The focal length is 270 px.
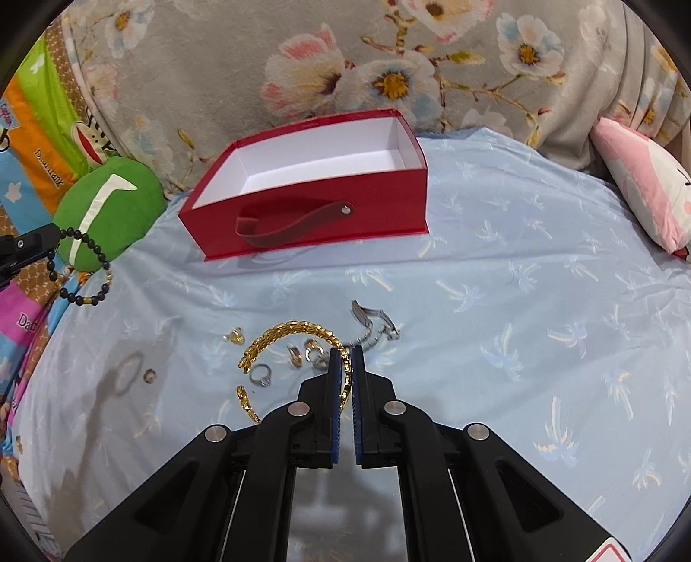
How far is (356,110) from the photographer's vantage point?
1.517ft

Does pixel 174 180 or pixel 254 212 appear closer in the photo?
pixel 254 212

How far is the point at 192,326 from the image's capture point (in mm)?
269

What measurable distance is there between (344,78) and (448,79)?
20.6 centimetres

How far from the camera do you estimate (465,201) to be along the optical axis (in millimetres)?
369

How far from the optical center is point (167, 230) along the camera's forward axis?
1.556ft

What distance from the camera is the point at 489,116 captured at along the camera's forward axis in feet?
1.407

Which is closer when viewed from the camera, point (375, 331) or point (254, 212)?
point (375, 331)

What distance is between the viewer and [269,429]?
0.068 meters

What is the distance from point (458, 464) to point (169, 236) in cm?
58.6

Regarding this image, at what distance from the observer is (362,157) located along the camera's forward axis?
464 mm

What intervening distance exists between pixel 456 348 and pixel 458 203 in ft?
0.832

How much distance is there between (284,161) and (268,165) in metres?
0.035

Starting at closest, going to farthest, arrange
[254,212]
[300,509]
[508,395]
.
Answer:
[300,509]
[508,395]
[254,212]

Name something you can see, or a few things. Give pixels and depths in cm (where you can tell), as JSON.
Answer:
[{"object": "small ring", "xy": [149, 375]}, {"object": "gold chain bracelet", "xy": [277, 335]}, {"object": "silver ring", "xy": [260, 375]}, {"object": "silver watch", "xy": [374, 324], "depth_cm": 23.6}, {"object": "blue sheet", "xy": [518, 303], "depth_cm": 22.3}]

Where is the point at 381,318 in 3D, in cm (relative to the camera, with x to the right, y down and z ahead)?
(3.0, 2.6, 24.1)

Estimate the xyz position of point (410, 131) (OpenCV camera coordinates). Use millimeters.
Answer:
(90, -229, 330)

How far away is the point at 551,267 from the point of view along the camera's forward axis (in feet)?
0.811
